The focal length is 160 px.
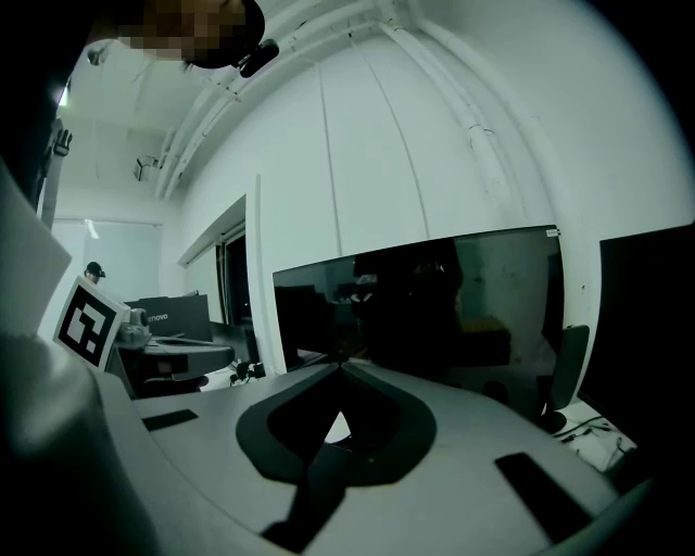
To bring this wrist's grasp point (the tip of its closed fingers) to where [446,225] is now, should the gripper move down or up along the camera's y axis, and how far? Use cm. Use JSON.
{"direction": "up", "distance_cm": 21.9}

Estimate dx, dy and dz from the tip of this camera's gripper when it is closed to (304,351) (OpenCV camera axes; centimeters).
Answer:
(-9.5, 12.2, 28.0)

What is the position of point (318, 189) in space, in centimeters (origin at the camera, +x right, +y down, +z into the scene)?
(-10.9, -37.9, 61.4)

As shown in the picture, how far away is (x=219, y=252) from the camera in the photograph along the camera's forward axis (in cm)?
132.2

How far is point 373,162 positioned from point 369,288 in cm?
49.6

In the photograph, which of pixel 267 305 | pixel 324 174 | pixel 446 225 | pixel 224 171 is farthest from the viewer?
pixel 224 171

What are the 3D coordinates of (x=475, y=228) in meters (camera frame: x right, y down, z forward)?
(0.372, -0.152, 0.384)

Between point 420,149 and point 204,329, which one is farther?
point 204,329

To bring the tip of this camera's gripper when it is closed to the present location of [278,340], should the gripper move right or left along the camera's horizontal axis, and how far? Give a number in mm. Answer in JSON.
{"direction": "left", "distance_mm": 320}

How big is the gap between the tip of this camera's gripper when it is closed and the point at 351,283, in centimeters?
21.4

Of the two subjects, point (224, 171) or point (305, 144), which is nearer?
point (305, 144)

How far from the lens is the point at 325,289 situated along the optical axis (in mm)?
345

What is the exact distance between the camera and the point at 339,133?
562 millimetres

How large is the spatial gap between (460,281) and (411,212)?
12.92 inches

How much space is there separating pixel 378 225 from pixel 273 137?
907 mm

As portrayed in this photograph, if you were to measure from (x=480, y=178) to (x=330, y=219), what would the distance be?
52.5cm

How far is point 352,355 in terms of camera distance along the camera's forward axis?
0.322 meters

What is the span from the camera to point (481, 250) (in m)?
0.202

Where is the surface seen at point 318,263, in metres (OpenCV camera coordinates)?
(-0.057, -0.040, 0.350)

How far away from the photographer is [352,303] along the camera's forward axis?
1.033 feet

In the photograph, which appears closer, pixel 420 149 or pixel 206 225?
pixel 420 149

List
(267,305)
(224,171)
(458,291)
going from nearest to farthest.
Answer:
1. (458,291)
2. (267,305)
3. (224,171)

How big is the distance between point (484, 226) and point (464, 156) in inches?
9.39

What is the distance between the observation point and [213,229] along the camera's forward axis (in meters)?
1.138

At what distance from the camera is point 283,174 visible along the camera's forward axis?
27.68 inches

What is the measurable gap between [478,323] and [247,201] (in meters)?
1.124

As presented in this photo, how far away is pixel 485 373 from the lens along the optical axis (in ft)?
0.652
